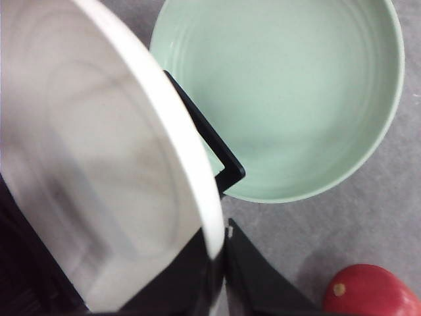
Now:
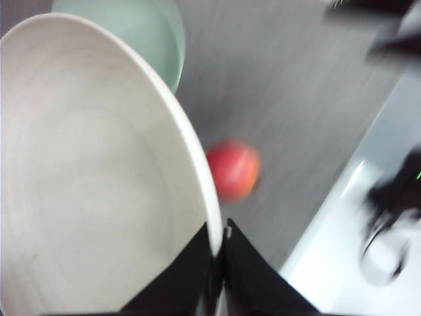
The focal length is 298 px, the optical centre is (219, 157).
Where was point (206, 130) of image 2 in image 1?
[333, 209]
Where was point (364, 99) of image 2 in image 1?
out of view
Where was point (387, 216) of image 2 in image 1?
out of view
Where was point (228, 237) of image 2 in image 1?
on the gripper
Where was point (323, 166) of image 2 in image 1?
out of view
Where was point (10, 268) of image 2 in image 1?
out of view
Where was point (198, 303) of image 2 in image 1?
on the gripper
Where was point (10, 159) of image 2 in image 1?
out of view
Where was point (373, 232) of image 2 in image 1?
out of view
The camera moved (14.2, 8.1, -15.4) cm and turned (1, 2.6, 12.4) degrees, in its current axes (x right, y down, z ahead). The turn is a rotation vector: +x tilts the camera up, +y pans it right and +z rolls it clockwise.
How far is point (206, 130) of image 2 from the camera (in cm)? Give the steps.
Same point in image 1: (333, 209)
Lens distortion: small
With the camera's turn undone = (333, 209) rotated by (-1, -2.6, -12.4) degrees = (327, 189)
Shift in x = 327 - 206 = 121 px
Pixels from centre = 327 - 219 = 108 px
Depth = (focal length · move right - pixels from centre · move ahead) / shift = (298 · 14.2 - 108 · (-15.4)) / 121 = (4231.6 - (-1663.2)) / 121 = 5894.8 / 121 = 48.7 cm
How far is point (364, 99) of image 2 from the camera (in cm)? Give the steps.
Same point in image 1: out of view, so can't triangulate
Estimated depth ≈ 62.0 cm
